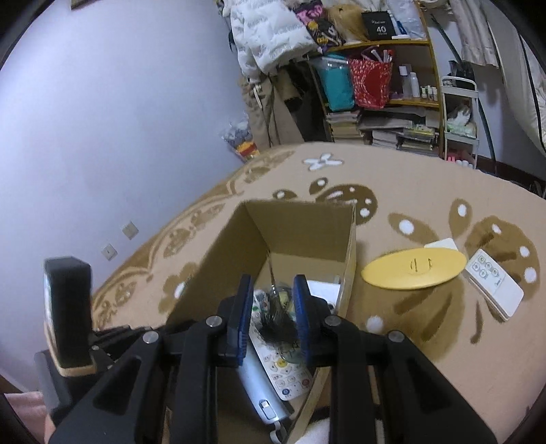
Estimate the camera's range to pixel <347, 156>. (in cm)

approx. 48.6 centimeters

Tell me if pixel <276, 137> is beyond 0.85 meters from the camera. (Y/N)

Y

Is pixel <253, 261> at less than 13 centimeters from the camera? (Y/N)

N

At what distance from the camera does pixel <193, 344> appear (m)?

approx. 0.063 meters

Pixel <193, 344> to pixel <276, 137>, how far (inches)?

approx. 52.4 inches

